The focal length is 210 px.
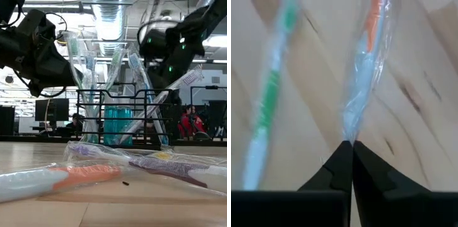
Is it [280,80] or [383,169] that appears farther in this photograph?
[280,80]

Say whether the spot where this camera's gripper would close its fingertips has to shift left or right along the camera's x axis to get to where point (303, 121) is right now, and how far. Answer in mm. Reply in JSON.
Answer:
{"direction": "left", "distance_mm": 40}

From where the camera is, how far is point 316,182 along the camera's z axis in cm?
6.3

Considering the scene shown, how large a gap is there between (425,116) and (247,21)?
0.598 ft

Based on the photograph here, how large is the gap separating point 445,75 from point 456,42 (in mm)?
30

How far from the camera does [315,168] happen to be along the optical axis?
17.1 cm

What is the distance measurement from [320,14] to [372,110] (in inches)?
3.91

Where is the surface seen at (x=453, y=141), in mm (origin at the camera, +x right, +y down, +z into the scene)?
(88, 22, 170)

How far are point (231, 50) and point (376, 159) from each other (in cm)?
17.6

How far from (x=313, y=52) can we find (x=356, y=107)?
0.063 metres

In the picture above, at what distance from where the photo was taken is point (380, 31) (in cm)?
18.2

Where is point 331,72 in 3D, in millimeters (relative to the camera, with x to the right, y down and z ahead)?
(-12, -36, 180)

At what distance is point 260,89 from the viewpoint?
0.180 metres

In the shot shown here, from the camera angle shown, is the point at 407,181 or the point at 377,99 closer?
the point at 407,181

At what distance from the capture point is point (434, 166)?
169 mm

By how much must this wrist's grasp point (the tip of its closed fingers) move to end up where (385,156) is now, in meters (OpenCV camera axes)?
(0.030, 0.016, 0.061)

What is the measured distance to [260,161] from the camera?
167 millimetres

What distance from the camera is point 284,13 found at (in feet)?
0.594

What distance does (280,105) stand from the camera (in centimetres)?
17.8

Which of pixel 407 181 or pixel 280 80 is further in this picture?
pixel 280 80

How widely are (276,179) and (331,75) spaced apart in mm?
102

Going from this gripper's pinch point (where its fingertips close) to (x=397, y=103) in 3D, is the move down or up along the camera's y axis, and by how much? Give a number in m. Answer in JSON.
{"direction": "up", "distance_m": 0.027}

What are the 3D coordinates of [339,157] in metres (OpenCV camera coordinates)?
(-0.002, 0.018, 0.083)

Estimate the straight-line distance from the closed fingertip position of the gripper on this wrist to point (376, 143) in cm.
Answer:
6.6

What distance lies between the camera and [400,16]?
183 millimetres
